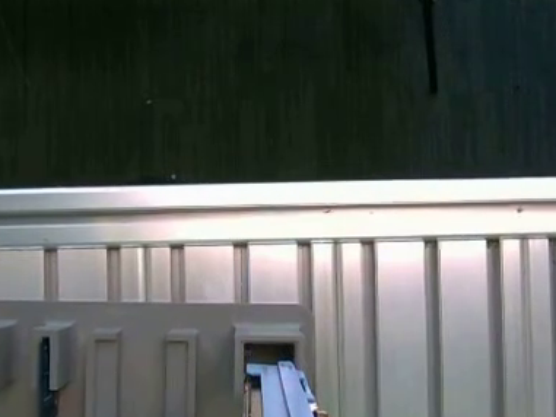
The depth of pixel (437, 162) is 1.22 meters.
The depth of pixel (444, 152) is 1.23 meters.
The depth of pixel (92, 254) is 0.35 meters.
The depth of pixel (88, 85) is 1.20 meters.
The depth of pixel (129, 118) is 1.20 meters.
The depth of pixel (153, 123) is 1.20 meters.
